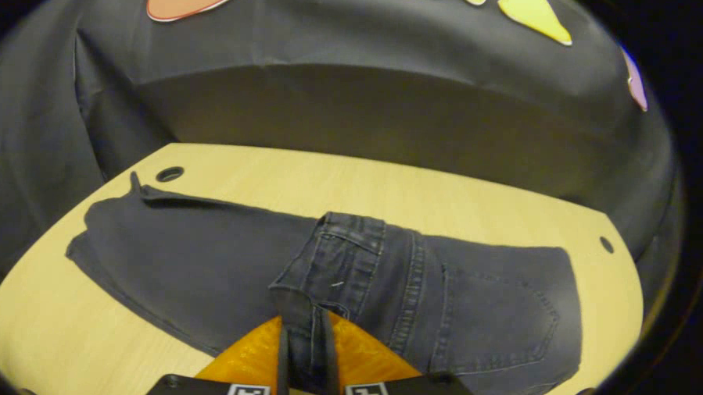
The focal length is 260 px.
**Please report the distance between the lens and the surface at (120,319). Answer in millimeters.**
122

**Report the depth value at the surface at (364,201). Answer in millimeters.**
349

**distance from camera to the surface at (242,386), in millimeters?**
57

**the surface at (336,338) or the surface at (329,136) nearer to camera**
surface at (336,338)

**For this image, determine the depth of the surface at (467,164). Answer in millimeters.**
413

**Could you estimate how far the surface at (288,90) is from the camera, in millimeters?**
347

